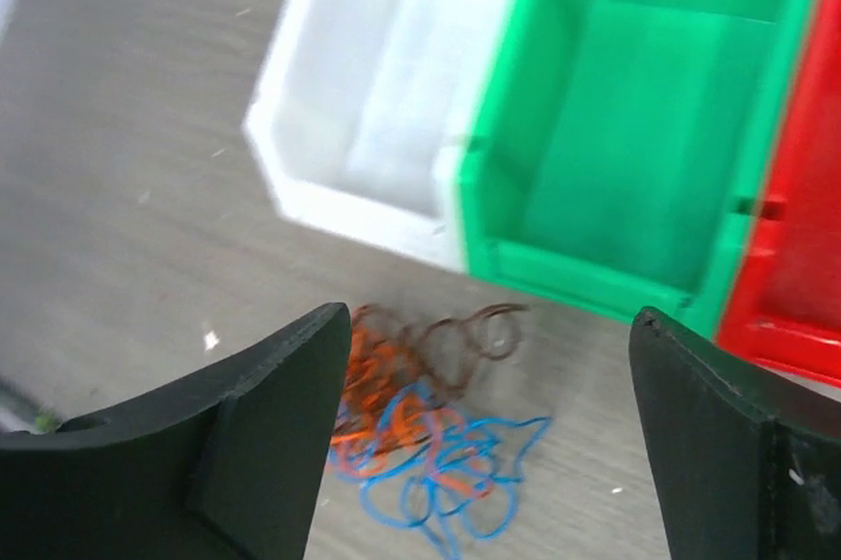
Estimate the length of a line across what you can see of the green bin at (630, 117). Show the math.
True size ~ 11.8 cm
Opposite edges: (500, 52), (775, 131)
Size in pixels = sqrt((775 - 500)**2 + (131 - 52)**2) = 286 px
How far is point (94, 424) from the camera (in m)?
0.075
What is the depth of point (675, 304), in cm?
25.3
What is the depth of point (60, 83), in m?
0.462
